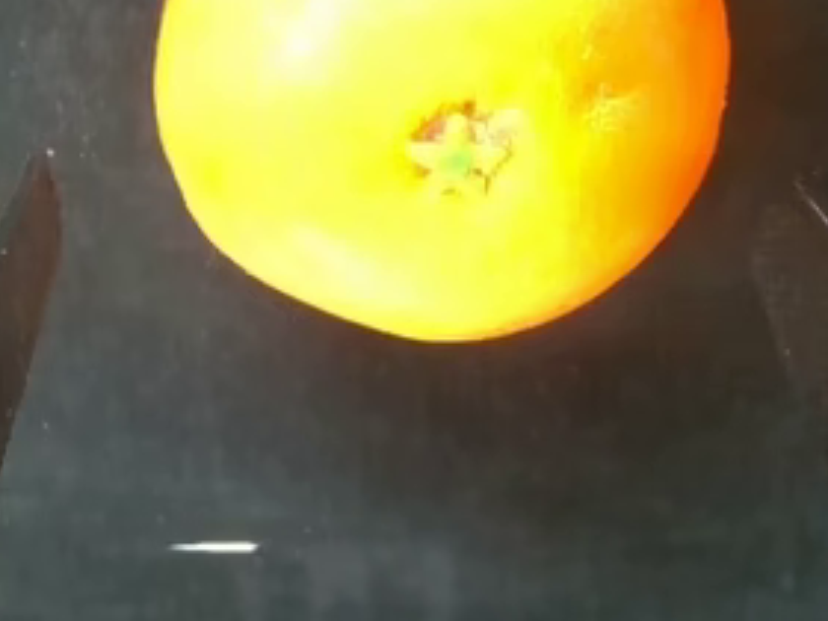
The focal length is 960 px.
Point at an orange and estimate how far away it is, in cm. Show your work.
Pixel: (442, 45)
Opposite edges: (158, 56), (725, 56)
Size in the image = 725 - 158 = 567 px
Real size ≈ 6.8 cm
Depth = focal length * real size / size in the image = 960 * 6.8 / 567 = 11.5 cm
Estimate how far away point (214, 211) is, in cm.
12.1
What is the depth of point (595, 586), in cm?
22.2
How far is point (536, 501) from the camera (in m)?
0.209
